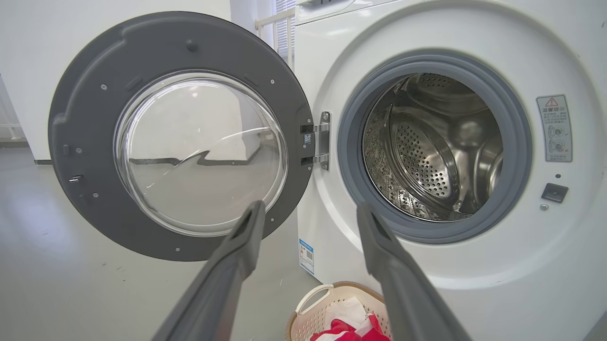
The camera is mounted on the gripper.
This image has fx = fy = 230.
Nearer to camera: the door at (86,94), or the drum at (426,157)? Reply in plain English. The nearer to the camera, of the door at (86,94) and the drum at (426,157), is the door.
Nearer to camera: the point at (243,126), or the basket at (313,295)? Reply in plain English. The nearer to the camera, of the point at (243,126) and the basket at (313,295), is the point at (243,126).
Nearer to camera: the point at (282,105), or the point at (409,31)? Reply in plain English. The nearer to the camera, of the point at (282,105) and the point at (409,31), is the point at (409,31).
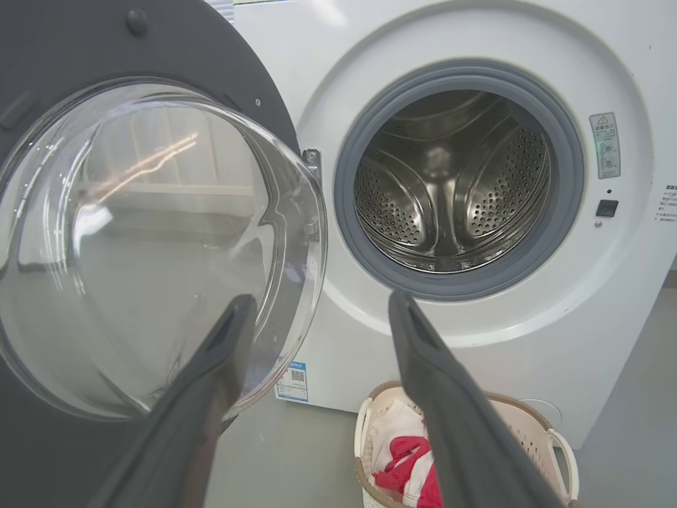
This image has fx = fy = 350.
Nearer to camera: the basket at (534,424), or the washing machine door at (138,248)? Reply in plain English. The nearer to the camera, of the basket at (534,424) and the washing machine door at (138,248), is the washing machine door.
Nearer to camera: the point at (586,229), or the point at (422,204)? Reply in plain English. The nearer to the camera, of the point at (586,229) and the point at (422,204), is the point at (586,229).
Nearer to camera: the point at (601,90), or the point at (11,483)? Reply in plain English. The nearer to the camera, of the point at (601,90) and the point at (11,483), is the point at (11,483).
